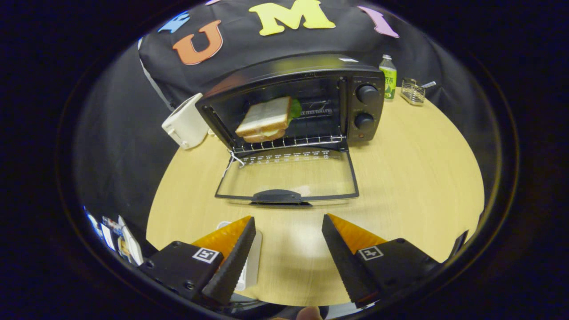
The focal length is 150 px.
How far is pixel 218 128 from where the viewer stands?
0.262 metres

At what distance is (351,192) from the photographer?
0.218 metres

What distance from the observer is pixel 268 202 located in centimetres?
24.7

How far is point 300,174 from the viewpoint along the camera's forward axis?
270mm

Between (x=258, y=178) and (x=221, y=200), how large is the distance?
0.097 m

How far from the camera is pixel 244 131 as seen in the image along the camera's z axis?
233 millimetres

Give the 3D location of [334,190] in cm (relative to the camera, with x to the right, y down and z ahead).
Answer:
(7.7, 4.7, 22.9)

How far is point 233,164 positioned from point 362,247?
0.327 metres

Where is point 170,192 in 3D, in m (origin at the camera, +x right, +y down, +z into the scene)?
(-0.373, 0.096, 0.341)

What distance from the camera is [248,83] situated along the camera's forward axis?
0.579 ft

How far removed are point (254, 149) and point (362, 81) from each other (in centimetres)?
25.8

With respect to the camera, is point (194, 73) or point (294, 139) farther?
point (194, 73)

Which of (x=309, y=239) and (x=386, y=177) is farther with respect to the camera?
(x=386, y=177)

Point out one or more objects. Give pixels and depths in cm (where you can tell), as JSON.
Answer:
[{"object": "white plate", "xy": [253, 262], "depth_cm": 16.0}, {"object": "wire rack", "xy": [302, 141]}, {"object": "small wire basket", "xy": [413, 91]}, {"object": "green bottle", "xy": [387, 76], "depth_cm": 27.9}, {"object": "black toaster oven", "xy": [360, 85], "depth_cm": 16.0}, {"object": "white toaster", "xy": [185, 122], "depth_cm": 36.2}]

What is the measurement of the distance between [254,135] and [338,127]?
0.160 meters

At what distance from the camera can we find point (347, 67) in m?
0.148

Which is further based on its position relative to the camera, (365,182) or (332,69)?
(365,182)

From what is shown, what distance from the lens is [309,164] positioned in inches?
11.05
